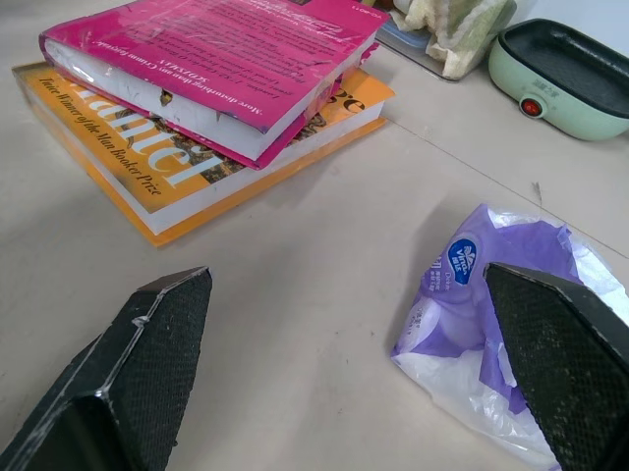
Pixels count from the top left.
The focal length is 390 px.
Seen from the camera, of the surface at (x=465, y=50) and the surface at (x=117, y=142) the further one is the surface at (x=465, y=50).
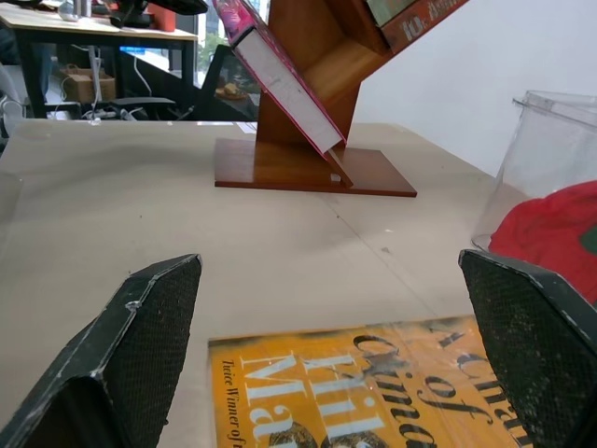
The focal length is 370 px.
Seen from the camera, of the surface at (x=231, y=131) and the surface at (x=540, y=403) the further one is the surface at (x=231, y=131).
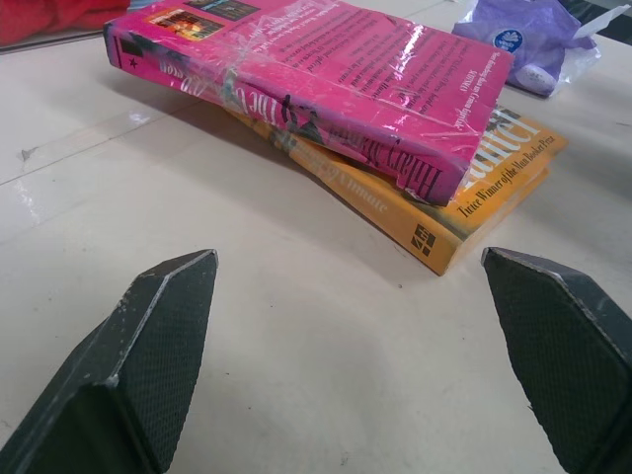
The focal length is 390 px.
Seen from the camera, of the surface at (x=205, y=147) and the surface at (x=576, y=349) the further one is the surface at (x=205, y=147).
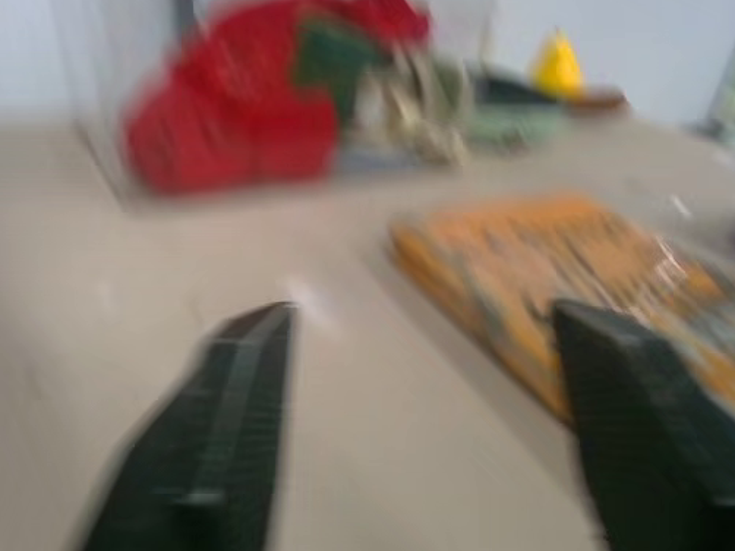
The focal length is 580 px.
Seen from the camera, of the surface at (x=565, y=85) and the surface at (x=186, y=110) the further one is the surface at (x=565, y=85).
